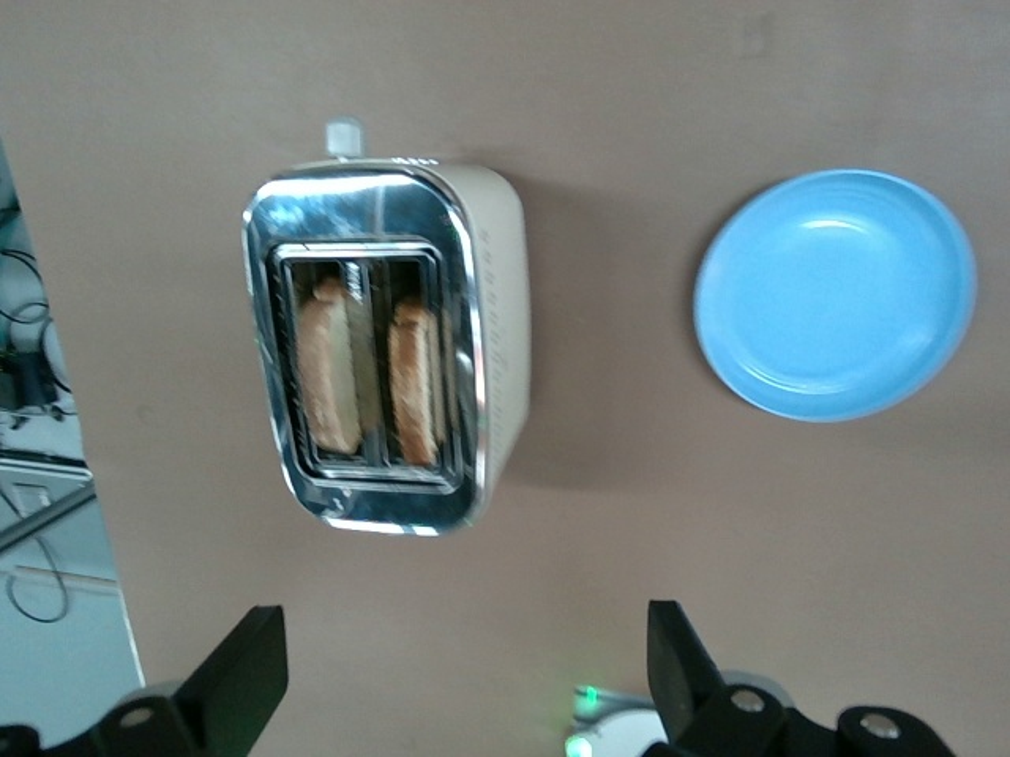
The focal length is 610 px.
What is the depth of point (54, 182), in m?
0.594
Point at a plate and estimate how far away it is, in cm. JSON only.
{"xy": [837, 290], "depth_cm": 48.6}
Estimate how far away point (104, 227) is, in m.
0.599
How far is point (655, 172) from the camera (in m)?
0.489
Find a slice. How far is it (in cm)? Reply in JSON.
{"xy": [327, 398], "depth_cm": 35.8}
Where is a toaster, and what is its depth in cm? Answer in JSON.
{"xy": [387, 276], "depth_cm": 38.2}
